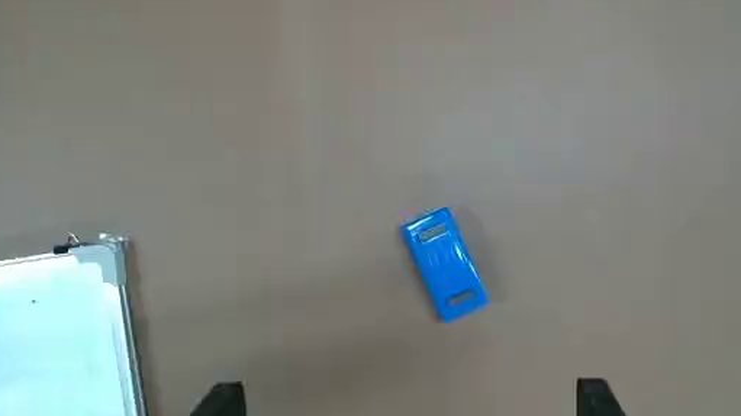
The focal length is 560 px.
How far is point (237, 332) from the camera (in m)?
0.593
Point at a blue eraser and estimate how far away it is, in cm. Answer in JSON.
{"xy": [434, 241], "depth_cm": 56.4}
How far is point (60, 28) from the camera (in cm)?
59.7
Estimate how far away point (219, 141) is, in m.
0.597
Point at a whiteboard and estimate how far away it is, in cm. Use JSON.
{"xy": [63, 409], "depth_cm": 57.6}
